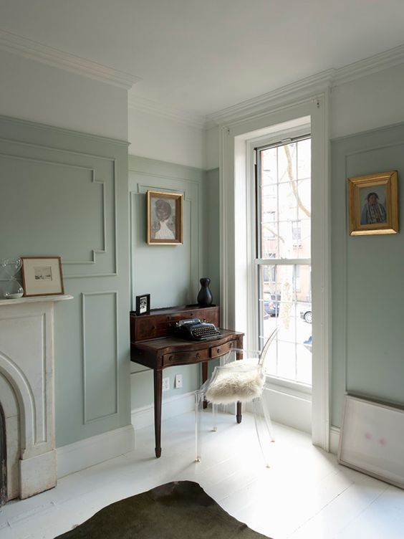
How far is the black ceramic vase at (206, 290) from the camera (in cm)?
350.4
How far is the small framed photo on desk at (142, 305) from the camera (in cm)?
311.7
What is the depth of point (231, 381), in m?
2.67
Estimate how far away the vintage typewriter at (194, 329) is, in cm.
311.2
